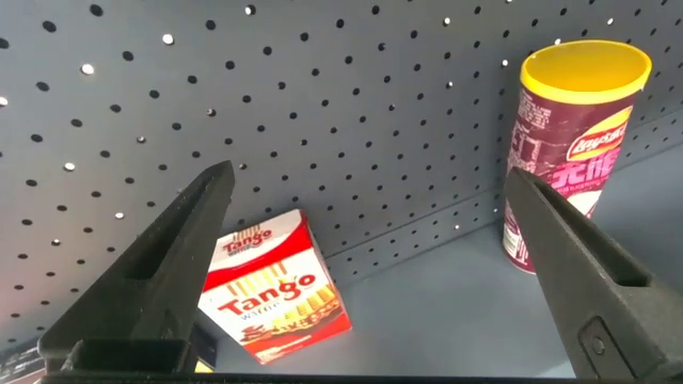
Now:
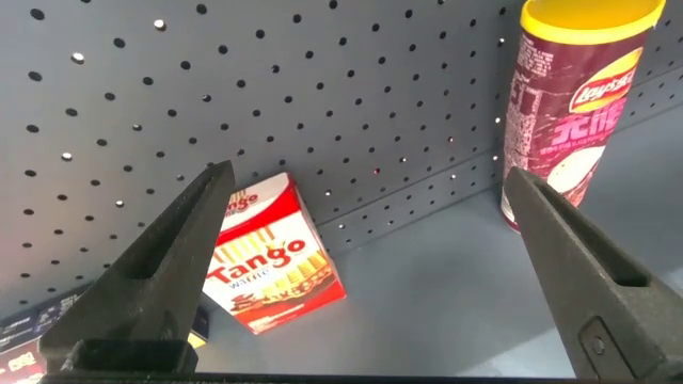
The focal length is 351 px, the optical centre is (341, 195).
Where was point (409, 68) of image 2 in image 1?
[417, 115]
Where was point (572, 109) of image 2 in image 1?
[569, 158]
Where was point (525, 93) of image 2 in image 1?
[525, 142]
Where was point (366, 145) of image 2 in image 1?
[375, 183]
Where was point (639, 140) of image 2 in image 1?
[636, 180]
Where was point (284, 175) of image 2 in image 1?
[297, 211]
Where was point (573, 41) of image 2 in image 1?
[569, 100]
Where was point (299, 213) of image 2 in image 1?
[311, 250]
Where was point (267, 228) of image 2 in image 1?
[280, 263]
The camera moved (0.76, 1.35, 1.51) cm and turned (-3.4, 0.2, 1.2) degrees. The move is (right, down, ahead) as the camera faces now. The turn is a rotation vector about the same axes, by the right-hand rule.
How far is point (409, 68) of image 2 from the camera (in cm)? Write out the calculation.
In image 1: (417, 115)
Lens distortion: small
Corrected for the turn = (417, 115) rotated by (3.4, -0.2, -1.2) degrees = (415, 91)
Parallax in y = 91 − 68 = 23 px
Pixels from centre = 91 − 195 = -104 px
Depth = (focal length × move down − pixels from centre × move ahead) ÷ parallax = (351 × 1.35 − (-104) × 1.51) ÷ 23 = (473.85 − (-157.04)) ÷ 23 = 630.89 ÷ 23 = 27.4 cm
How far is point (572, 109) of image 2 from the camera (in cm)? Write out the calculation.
In image 1: (569, 158)
Lens distortion: small
Corrected for the turn = (569, 158) rotated by (3.4, -0.2, -1.2) degrees = (568, 132)
Parallax in y = 132 − 109 = 23 px
Pixels from centre = 132 − 195 = -63 px
Depth = (focal length × move down − pixels from centre × move ahead) ÷ parallax = (351 × 1.35 − (-63) × 1.51) ÷ 23 = (473.85 − (-95.13)) ÷ 23 = 568.98 ÷ 23 = 24.7 cm
